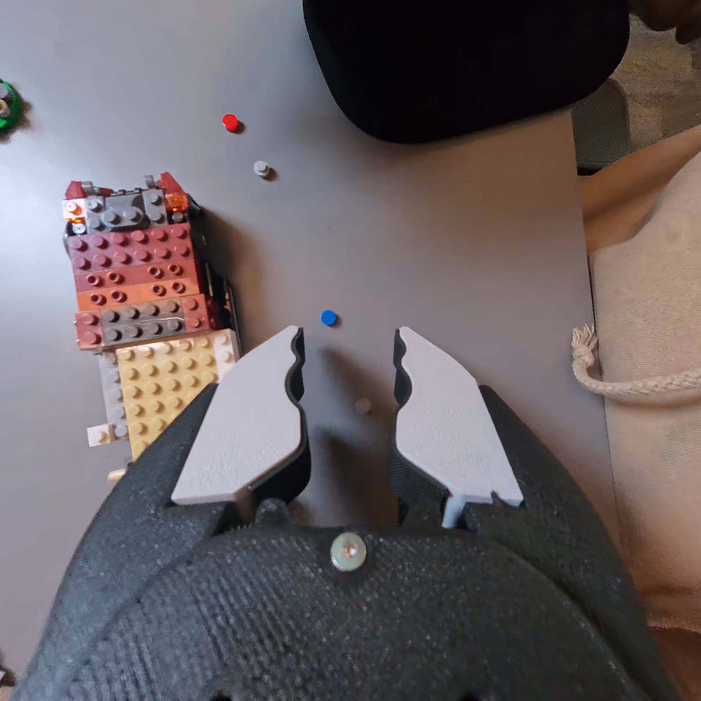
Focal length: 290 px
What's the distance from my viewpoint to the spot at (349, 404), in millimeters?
157
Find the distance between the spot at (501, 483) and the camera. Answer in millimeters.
65
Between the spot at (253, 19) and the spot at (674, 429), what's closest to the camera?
spot at (674, 429)
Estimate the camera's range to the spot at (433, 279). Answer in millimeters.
167
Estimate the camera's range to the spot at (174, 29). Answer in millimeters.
160
